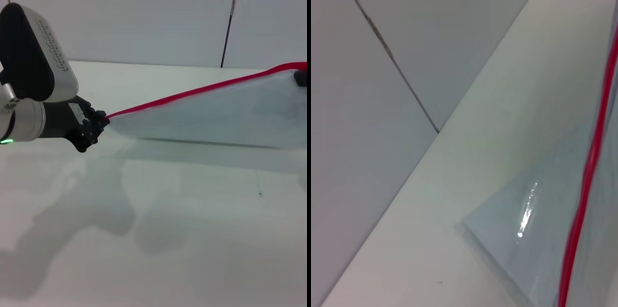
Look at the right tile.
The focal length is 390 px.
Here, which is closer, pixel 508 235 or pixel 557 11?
pixel 508 235

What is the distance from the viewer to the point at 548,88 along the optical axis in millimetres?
464

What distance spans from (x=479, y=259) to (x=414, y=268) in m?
0.067

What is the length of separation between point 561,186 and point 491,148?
99 millimetres

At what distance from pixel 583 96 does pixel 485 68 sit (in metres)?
0.161

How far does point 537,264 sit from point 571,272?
2.9 cm

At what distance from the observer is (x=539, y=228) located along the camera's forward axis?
0.347 metres

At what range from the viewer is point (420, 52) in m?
0.443

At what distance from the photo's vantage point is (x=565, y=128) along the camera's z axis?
0.412 meters

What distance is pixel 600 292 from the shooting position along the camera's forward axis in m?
0.291

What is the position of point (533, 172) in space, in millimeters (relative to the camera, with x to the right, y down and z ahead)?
(69, 19, 391)

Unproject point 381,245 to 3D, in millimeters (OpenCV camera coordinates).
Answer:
(-87, 97, 410)

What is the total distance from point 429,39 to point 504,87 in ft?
0.376

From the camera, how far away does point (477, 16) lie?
0.519 metres

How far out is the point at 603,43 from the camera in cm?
47.6

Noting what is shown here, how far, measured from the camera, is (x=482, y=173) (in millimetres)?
417

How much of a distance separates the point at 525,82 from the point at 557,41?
0.080 metres

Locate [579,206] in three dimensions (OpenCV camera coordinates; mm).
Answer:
(101, 46, 345)

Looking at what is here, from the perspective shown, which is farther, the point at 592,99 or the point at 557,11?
the point at 557,11

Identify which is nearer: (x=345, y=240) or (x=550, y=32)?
(x=345, y=240)

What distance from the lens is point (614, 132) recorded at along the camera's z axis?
383 mm
